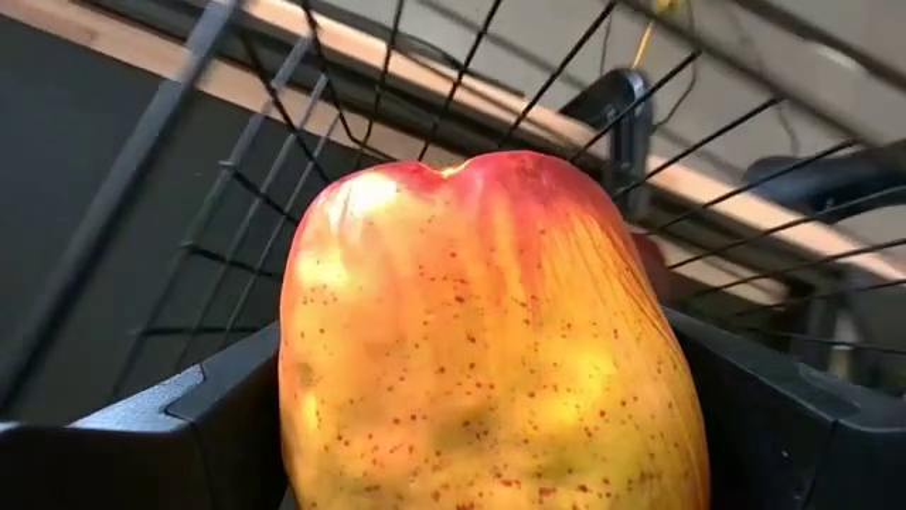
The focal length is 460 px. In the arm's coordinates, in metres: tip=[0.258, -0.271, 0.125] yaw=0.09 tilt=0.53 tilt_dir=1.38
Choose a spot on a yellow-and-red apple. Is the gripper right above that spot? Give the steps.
Yellow-and-red apple: pixel (482, 340)
Going straight down, the gripper lands at: (495, 334)
Offset right in the image ≈ -0.013 m
Offset up in the image ≈ 0.000 m
Image right, in the arm's axes = (cos(yaw), sin(yaw)) = (cos(0.09), sin(0.09)) = (0.996, 0.090)
Image up, in the arm's axes = (-sin(yaw), cos(yaw)) = (-0.090, 0.996)
Move = offset right · image right + offset up · image up = -0.013 · (0.996, 0.090) + 0.000 · (-0.090, 0.996) = (-0.013, -0.001) m
New position = tip + move = (0.258, -0.271) + (-0.013, -0.001) = (0.245, -0.272) m
Distance to move = √((-0.013)² + (-0.001)²) = 0.013 m
Lined up (within 0.02 m)? 0.013 < 0.02, so yes
